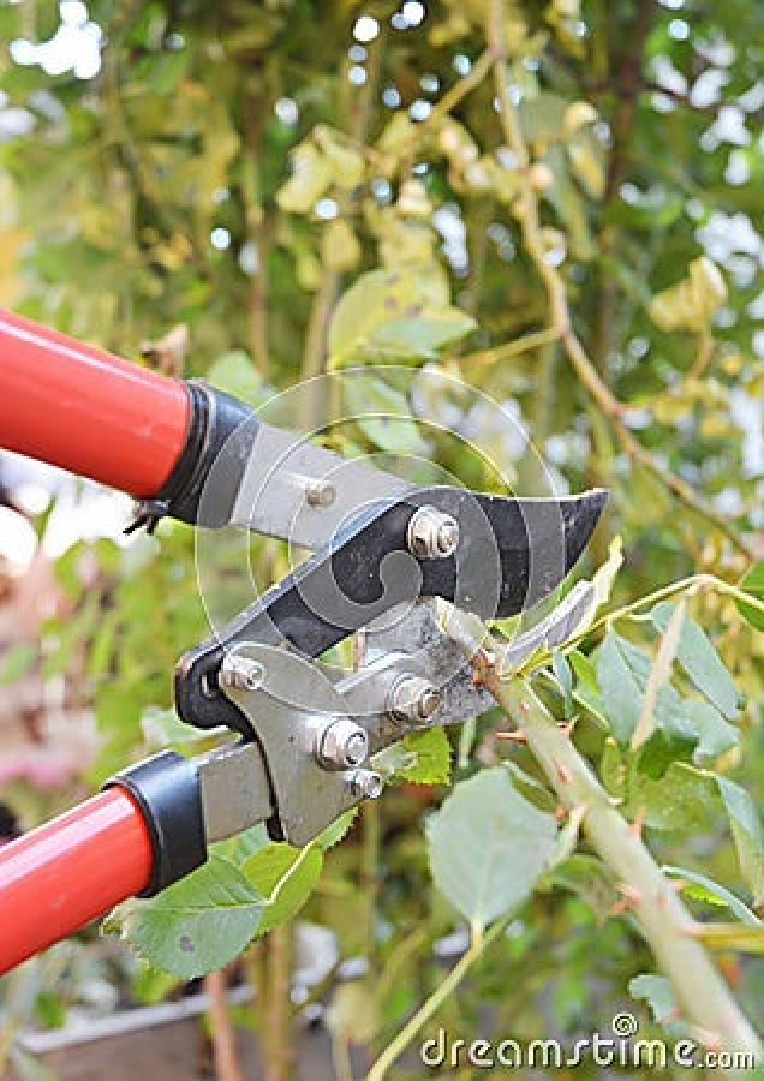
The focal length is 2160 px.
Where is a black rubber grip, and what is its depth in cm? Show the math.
Location: (210, 452)
Edges: (193, 524), (227, 395)
Apparent span = sqrt((227 - 193)**2 + (524 - 395)**2) = 133 px
Actual span ~ 3.8 cm
Distance = focal length * actual span / apparent span = 2160 * 3.8 / 133 = 61.7 cm
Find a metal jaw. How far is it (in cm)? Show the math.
Location: (344, 599)
Edges: (205, 815), (474, 493)
Apparent span = sqrt((474 - 205)**2 + (815 - 493)**2) = 420 px
Actual span ~ 12.0 cm
Distance = focal length * actual span / apparent span = 2160 * 12.0 / 420 = 61.7 cm
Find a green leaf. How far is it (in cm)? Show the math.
Location: (488, 846)
Edges: (476, 928), (500, 769)
Apparent span = sqrt((500 - 476)**2 + (928 - 769)**2) = 161 px
Actual span ~ 4.1 cm
Distance = focal length * actual span / apparent span = 2160 * 4.1 / 161 = 55.0 cm
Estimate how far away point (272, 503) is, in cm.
63.2
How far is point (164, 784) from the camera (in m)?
0.576
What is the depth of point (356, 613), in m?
0.623
